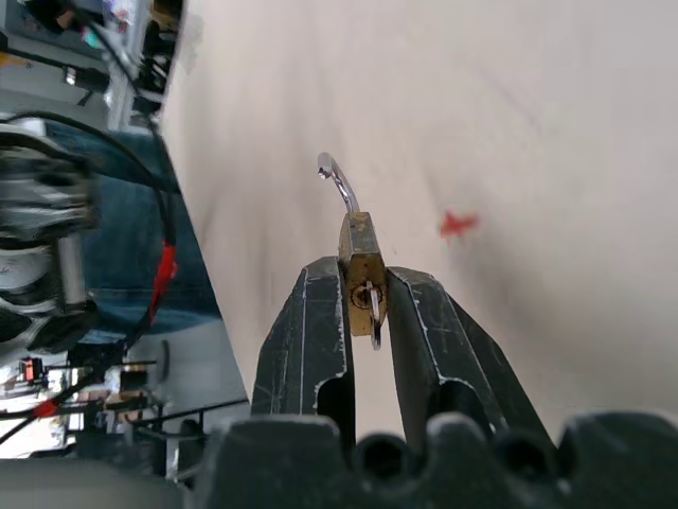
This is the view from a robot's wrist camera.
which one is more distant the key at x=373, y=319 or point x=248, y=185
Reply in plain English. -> Point x=248, y=185 lies farther out.
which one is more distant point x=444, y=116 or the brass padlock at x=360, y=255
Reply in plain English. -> Point x=444, y=116 lies farther out.
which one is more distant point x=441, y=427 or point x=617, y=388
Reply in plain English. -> Point x=617, y=388 lies farther out.
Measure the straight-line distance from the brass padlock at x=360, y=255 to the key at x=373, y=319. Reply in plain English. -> roughly 1.7 cm
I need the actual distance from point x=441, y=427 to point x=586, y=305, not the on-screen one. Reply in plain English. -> 6.9 cm
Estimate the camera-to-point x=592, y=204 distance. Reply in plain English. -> Looks like 10.7 cm.
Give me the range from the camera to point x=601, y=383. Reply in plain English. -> Approximately 10.0 cm.
